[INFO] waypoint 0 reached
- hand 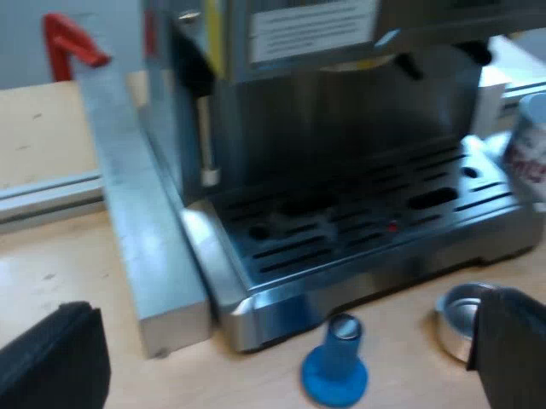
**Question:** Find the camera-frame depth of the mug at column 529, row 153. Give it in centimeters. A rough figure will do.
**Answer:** 53cm.

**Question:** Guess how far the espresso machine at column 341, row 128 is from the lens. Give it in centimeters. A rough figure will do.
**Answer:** 48cm.

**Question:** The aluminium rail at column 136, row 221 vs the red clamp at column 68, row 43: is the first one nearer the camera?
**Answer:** Yes.

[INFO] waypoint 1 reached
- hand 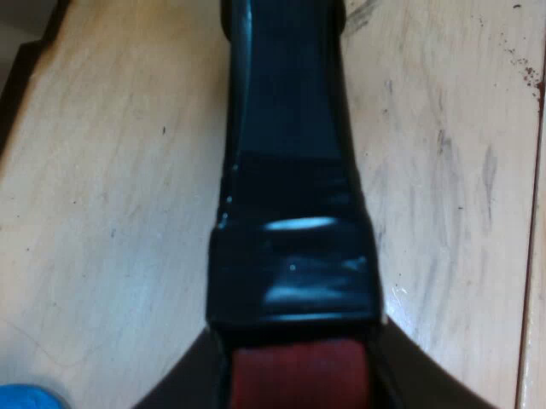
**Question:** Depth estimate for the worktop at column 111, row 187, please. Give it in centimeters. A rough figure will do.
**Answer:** 25cm.

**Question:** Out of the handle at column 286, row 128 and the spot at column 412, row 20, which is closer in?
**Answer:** The handle at column 286, row 128.

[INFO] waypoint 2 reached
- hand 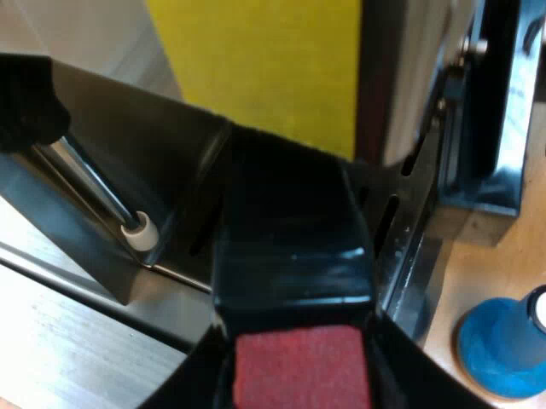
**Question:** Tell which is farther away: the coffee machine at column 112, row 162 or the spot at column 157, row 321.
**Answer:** The spot at column 157, row 321.

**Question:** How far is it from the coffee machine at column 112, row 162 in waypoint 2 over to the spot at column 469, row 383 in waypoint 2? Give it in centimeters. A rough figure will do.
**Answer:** 20cm.

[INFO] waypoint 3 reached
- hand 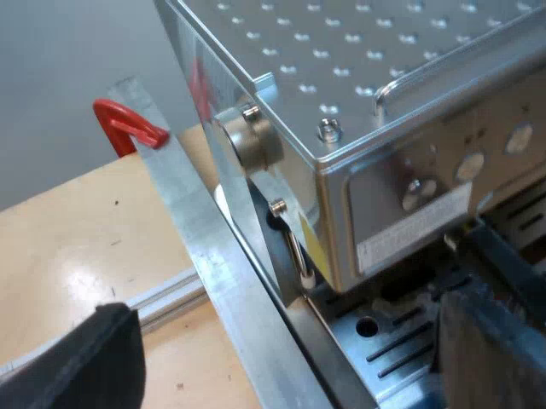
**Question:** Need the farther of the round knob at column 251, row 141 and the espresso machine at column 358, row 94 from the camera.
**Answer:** The round knob.

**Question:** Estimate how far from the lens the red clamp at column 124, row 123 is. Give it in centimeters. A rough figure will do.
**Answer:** 66cm.

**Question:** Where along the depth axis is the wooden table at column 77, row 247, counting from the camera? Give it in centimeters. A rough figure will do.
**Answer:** 63cm.

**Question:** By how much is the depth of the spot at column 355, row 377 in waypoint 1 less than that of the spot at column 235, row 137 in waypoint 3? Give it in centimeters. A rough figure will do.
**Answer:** 20cm.

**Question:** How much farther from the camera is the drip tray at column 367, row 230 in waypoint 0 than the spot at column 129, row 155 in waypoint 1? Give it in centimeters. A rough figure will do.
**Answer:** 19cm.

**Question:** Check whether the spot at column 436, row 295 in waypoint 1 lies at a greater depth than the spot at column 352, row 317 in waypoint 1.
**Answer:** Yes.

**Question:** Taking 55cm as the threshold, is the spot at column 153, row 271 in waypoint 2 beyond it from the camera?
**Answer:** No.

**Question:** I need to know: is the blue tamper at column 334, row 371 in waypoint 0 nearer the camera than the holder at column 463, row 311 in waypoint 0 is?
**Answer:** Yes.

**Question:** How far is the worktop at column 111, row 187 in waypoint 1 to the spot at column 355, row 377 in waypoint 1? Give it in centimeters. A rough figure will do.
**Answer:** 20cm.

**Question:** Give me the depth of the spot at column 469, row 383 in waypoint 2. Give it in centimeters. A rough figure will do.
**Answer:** 26cm.

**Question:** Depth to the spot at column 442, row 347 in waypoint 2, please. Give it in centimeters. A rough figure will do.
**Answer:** 27cm.

